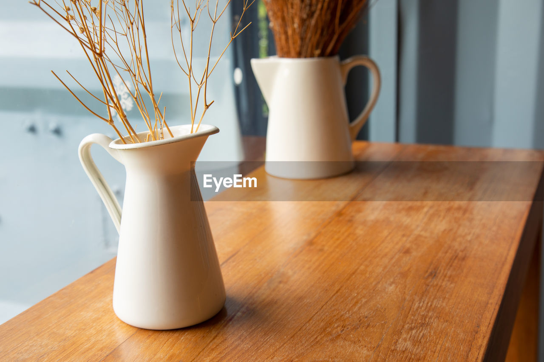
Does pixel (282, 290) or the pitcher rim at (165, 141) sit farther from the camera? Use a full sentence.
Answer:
Between pixel (282, 290) and the pitcher rim at (165, 141), the more distant from the lens is pixel (282, 290).
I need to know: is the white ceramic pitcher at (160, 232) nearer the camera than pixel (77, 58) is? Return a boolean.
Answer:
true
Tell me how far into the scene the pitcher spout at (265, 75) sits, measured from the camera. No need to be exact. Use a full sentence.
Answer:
Relative to the camera, the pitcher spout at (265, 75) sits at a depth of 1279 millimeters.
